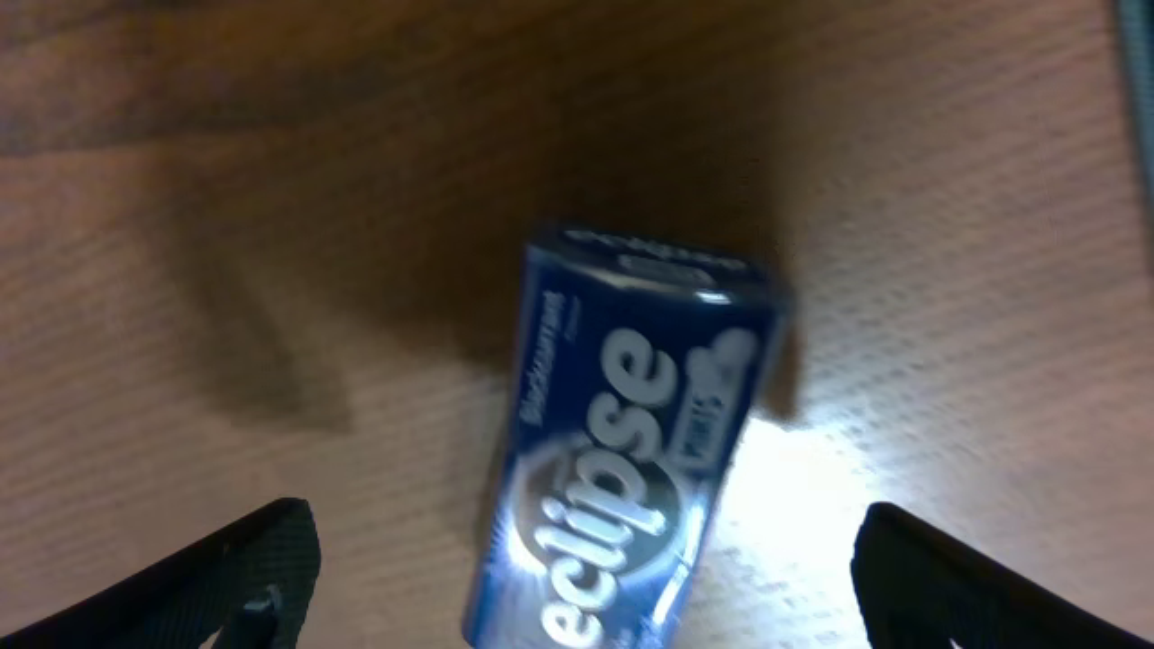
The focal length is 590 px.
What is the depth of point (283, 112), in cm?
9.3
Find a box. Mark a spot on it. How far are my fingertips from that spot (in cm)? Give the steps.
Where the fingertips would meet: at (575, 532), depth ≈ 9.5 cm
Box: at (651, 314), depth ≈ 7.9 cm
Ahead = object depth − fingertip depth = 7.9 − 9.5 = -1.6 cm
Right of the fingertips ≈ 1.0 cm
Down from the fingertips ≈ -3.5 cm
Distance = √(ahead² + right² + down²) = √((-1.6)² + 1.0² + (-3.5)²) = 4.0 cm
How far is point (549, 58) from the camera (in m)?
0.089
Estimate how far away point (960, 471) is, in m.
0.113
